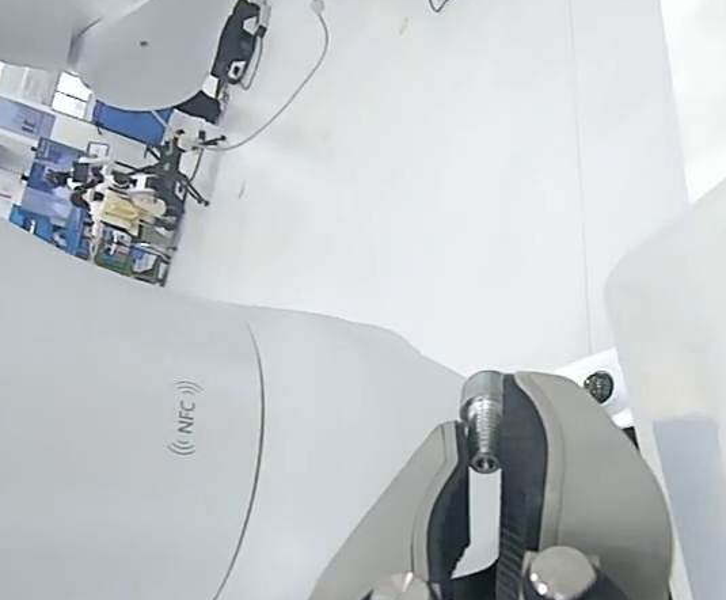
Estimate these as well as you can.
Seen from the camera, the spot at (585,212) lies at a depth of 145.7 centimetres.
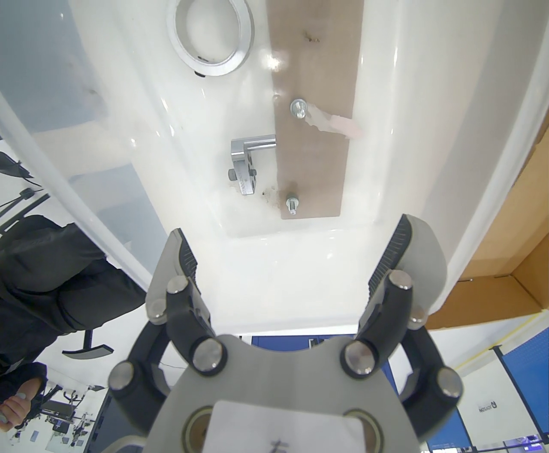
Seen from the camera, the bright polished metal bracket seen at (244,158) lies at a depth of 15.1 centimetres.
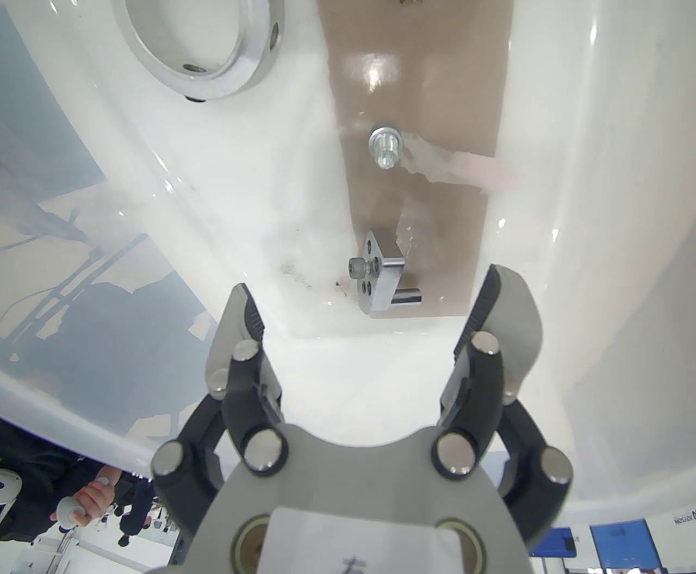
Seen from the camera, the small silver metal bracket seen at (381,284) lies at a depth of 11.9 centimetres.
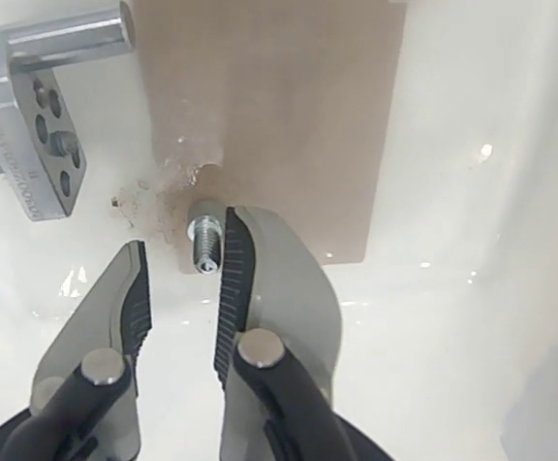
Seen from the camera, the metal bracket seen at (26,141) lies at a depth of 8.9 centimetres.
